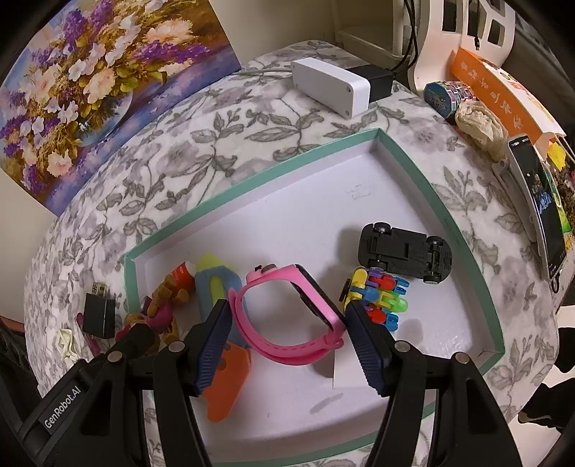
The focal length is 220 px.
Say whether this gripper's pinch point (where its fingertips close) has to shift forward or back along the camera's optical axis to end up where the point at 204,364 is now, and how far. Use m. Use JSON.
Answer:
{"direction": "back", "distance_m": 0.058}

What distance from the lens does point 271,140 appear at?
0.23 m

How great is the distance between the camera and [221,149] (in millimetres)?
245

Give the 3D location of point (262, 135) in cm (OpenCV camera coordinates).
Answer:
(-2.9, -13.3, 23.8)

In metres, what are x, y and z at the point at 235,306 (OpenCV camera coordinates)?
(-0.028, 0.033, 0.117)

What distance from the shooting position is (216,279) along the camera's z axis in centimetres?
17.0

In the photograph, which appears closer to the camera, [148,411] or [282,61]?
[148,411]

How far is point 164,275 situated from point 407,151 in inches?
11.44

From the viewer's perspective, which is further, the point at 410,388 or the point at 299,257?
the point at 299,257

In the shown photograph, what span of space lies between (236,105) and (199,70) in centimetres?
14.3

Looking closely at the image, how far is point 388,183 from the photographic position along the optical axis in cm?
18.6

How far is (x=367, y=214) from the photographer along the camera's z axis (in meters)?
0.18

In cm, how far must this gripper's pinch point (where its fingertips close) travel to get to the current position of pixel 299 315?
4.4

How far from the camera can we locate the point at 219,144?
0.818 feet

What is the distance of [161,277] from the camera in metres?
0.21

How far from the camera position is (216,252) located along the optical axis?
20.0cm

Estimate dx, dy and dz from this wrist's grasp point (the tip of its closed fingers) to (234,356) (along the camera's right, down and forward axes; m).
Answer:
(-0.039, 0.045, 0.017)

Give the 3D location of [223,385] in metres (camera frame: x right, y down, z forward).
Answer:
(-0.048, 0.107, 0.141)

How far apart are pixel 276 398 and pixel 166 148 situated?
34.6 centimetres

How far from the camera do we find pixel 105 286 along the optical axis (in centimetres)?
22.6

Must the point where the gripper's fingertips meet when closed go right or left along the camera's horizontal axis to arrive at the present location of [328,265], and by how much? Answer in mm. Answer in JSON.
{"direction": "right", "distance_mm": 33}

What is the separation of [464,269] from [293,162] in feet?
0.57

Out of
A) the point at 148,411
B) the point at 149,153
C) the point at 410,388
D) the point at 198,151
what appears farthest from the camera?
the point at 149,153

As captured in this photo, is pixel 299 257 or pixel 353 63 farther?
pixel 353 63

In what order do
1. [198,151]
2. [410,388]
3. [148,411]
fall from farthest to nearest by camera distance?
[198,151]
[148,411]
[410,388]

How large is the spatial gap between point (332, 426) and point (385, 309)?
109mm

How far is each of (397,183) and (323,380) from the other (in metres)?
0.18
